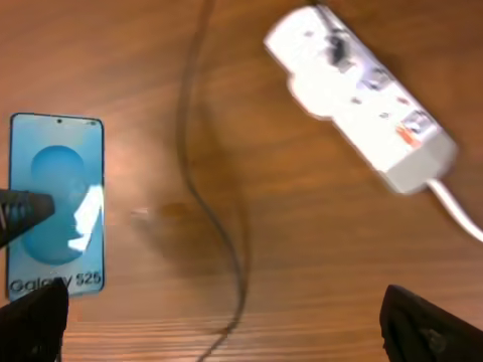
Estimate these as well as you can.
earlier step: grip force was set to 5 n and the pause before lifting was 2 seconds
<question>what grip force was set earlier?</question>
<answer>5 n</answer>
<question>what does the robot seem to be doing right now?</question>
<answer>gripping or moving a blue phone-like item</answer>
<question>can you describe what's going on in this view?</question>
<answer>a brown wooden surface has a white power strip on it, with something black plugged into one end and a white cord coming out of the other. a thin dark cable runs down the middle. on the left there's a flat blue item labelled galaxy s25 by a dark gripper finger.</answer>
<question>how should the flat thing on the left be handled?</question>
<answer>hold it gently by its edges so it doesn't get scratched, bent or dropped.</answer>
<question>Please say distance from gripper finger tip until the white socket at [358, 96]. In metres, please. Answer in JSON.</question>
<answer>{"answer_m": 0.27}</answer>
